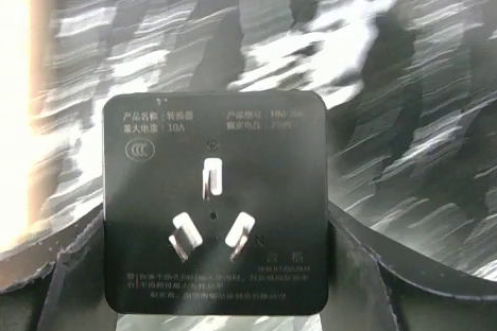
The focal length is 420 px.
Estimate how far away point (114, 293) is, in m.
0.111
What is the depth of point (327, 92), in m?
0.230
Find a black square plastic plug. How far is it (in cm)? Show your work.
Pixel: (217, 154)
Edges: (103, 205), (326, 203)
Size in the image = √((326 − 103)² + (205 − 203)²) = 223 px
Actual size ≈ 6.0 cm
Distance = focal length × actual size ÷ size in the image = 420 × 6.0 ÷ 223 = 11.3 cm
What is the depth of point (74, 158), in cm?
33.5
